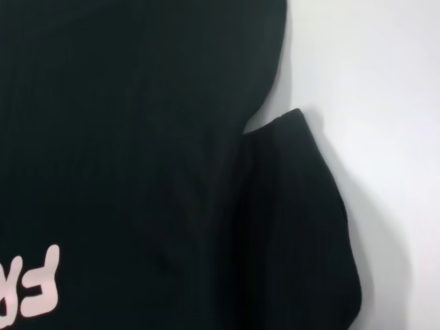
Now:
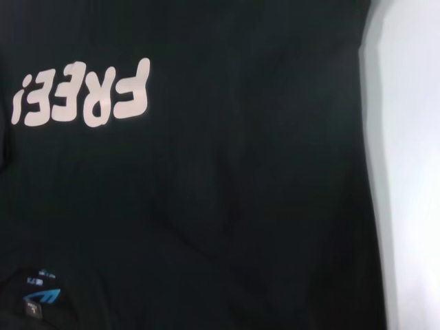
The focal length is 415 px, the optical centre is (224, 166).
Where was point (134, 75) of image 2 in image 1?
[42, 265]
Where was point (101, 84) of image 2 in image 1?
[6, 278]
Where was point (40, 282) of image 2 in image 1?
out of view
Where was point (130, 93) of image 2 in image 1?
[38, 286]
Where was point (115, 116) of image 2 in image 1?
[23, 314]
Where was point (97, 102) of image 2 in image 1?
[3, 299]
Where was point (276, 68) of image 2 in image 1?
[190, 250]
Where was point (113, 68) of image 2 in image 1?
[19, 258]
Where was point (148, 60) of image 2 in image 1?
[57, 247]
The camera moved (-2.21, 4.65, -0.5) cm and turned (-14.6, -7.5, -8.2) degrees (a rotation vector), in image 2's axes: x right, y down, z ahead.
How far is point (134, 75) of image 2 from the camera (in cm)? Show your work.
Same point in image 1: (42, 265)
Lens distortion: small
Without the rotation = (42, 265) rotated by (14.6, 7.5, 8.2) degrees = (102, 134)
Shift in y = 134 - 75 = 59 px
Pixels from centre = 134 - 166 = -32 px
Depth = (focal length × move down - pixels from centre × move ahead) / shift = (415 × 4.65 - (-32) × (-0.5)) / 59 = (1929.75 - 16) / 59 = 1913.75 / 59 = 32.4 cm
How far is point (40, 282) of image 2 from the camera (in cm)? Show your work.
Same point in image 1: out of view, so can't triangulate
Estimated depth ≈ 33.2 cm
